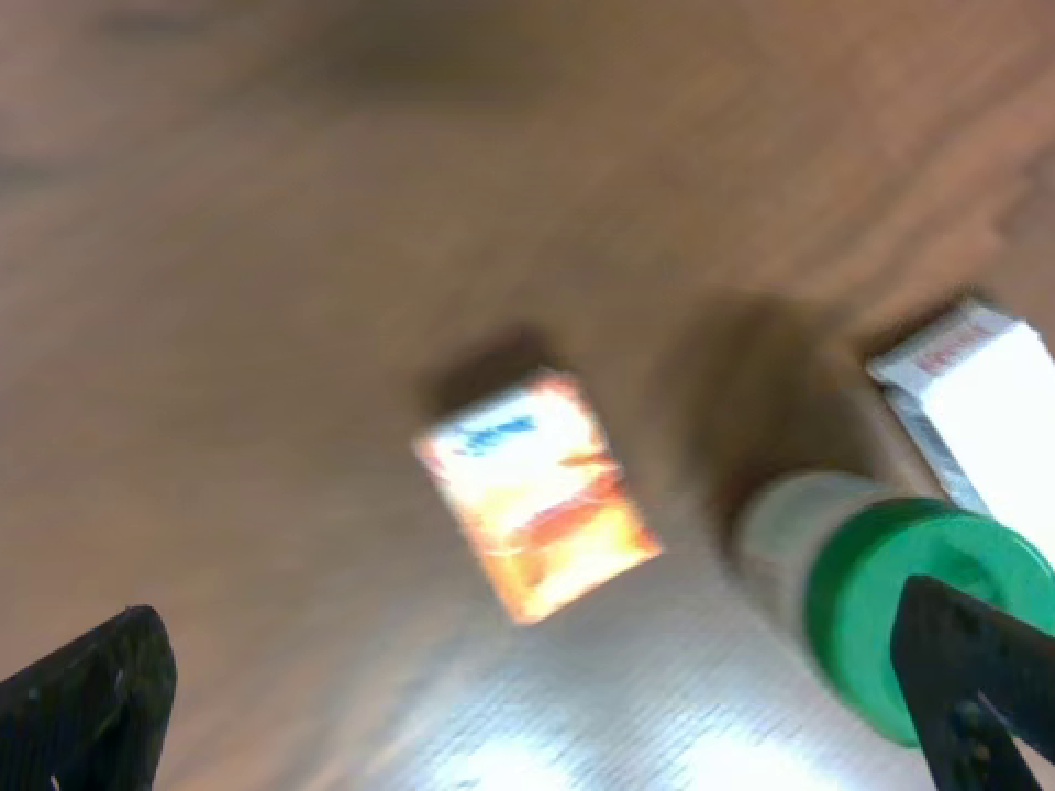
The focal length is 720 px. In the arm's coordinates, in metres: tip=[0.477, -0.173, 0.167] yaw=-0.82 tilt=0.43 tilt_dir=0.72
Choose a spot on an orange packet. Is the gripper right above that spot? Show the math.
Orange packet: pixel (524, 469)
Spot straight below the gripper: (509, 495)
Error right in the image ≈ 0.005 m
Error up in the image ≈ 0.009 m
Image right, in the arm's axes = (cos(yaw), sin(yaw)) = (cos(-0.82), sin(-0.82)) = (0.682, -0.731)
Image up, in the arm's axes = (-sin(yaw), cos(yaw)) = (0.731, 0.682)
Move = error right × image right + error up × image up = 0.005 × (0.682, -0.731) + 0.009 × (0.731, 0.682) = (0.010, 0.002) m
Target = tip + move = (0.477, -0.173) + (0.010, 0.002) = (0.487, -0.171) m
Distance to move = √(0.010² + 0.002²) = 0.010 m
Lined up (within 0.02 m)? 0.010 < 0.02, so yes
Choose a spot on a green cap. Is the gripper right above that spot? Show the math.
Green cap: pixel (908, 537)
Spot straight below the gripper: (509, 495)
Error right in the image ≈ 0.108 m
Error up in the image ≈ -0.003 m
Image right, in the arm's axes = (cos(yaw), sin(yaw)) = (cos(-0.82), sin(-0.82)) = (0.682, -0.731)
Image up, in the arm's axes = (-sin(yaw), cos(yaw)) = (0.731, 0.682)
Move = error right × image right + error up × image up = 0.108 × (0.682, -0.731) + (-0.003) × (0.731, 0.682) = (0.071, -0.081) m
Target = tip + move = (0.477, -0.173) + (0.071, -0.081) = (0.548, -0.254) m
Distance to move = √(0.071² + (-0.081)²) = 0.108 m
Lined up (within 0.02 m)? 0.108 ≥ 0.02, so no
